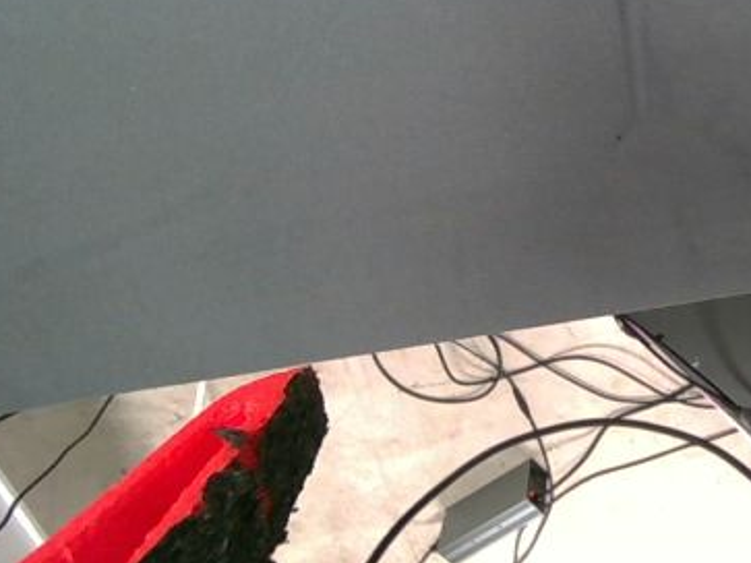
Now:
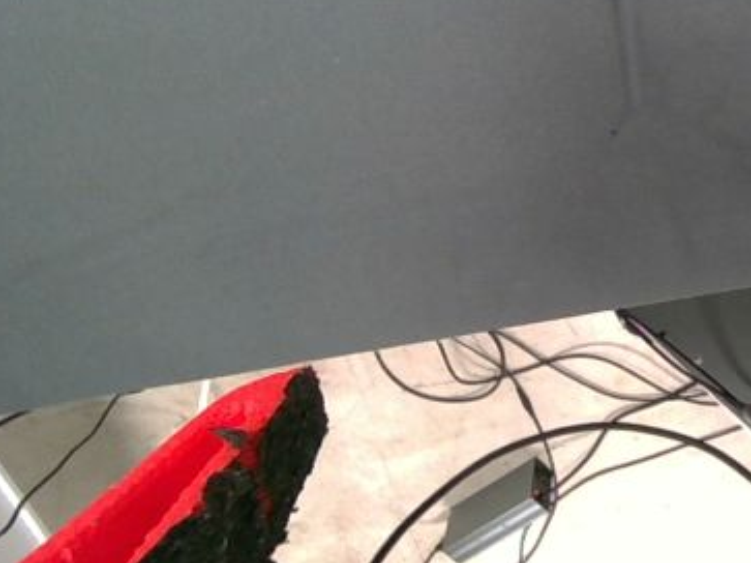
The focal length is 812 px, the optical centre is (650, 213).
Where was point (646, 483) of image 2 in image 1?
[643, 484]
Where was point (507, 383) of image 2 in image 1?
[504, 385]
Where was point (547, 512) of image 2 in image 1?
[542, 513]
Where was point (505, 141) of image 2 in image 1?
[510, 145]
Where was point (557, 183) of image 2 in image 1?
[562, 187]
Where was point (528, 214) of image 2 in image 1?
[532, 218]
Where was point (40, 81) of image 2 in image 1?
[45, 81]
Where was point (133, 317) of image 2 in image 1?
[135, 318]
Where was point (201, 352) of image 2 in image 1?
[203, 353]
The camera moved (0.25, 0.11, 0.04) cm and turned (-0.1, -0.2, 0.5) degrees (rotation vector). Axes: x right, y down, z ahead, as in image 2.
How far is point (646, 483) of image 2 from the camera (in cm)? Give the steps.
Same point in image 1: (643, 484)
Lens distortion: small
Without the rotation = (643, 484) rotated by (0.1, 0.2, -0.5) degrees = (648, 482)
Shift in x = 648 - 646 = 2 px, too small to triangulate
Depth: about 143.1 cm
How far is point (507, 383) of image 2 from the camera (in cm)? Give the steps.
Same point in image 1: (504, 385)
Lens distortion: small
Without the rotation = (504, 385) rotated by (0.1, 0.2, -0.5) degrees = (508, 385)
Shift in y = 385 - 383 = 2 px, too small to triangulate
Depth: about 136.0 cm
